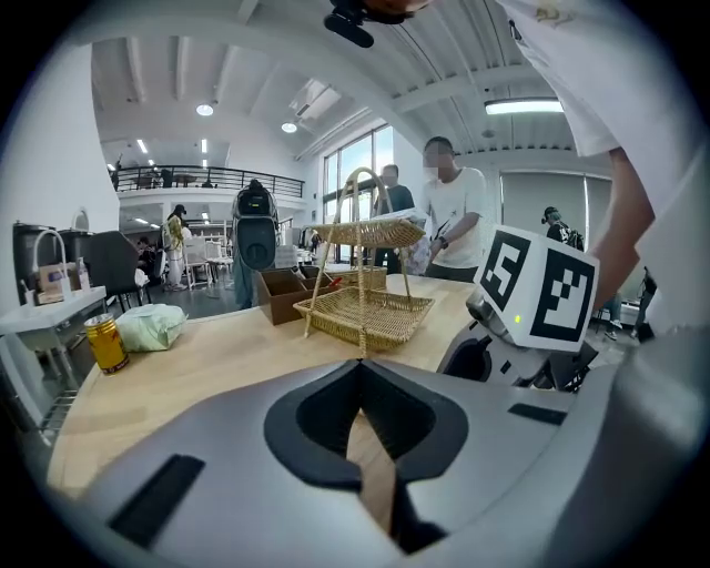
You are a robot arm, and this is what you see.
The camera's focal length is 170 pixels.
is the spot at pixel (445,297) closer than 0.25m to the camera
no

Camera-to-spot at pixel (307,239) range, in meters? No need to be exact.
Around 5.5m.

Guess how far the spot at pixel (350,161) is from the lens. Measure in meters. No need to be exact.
The spot at pixel (350,161) sits about 4.4m away.

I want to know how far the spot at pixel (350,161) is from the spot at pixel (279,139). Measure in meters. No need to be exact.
Close to 2.5m.

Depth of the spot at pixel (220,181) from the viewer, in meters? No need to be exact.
The spot at pixel (220,181) sits about 3.7m away.

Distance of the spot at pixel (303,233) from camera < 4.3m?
no

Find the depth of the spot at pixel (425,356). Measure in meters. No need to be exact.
Its depth is about 0.3m.

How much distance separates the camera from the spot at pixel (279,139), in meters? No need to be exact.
I'd say 4.2m.

